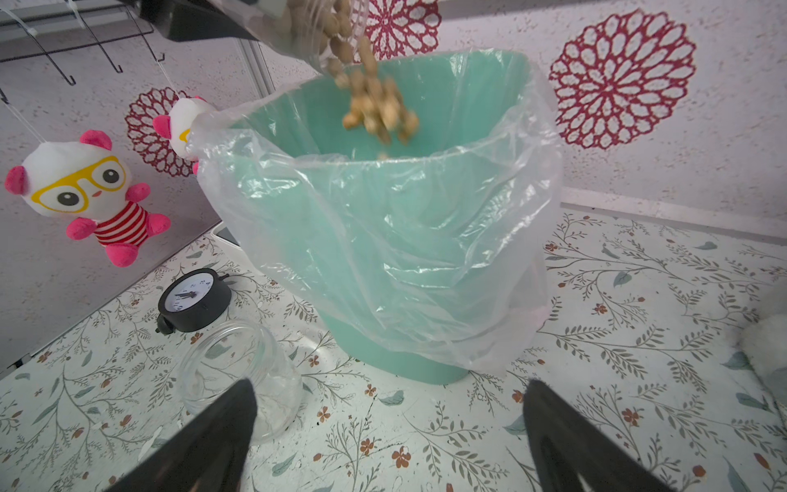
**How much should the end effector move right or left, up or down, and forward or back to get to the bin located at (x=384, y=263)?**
0.5 centimeters left; 0.8 centimeters up; 7.2 centimeters forward

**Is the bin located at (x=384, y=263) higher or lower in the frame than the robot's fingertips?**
higher

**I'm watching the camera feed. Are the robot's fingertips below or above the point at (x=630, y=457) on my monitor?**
above

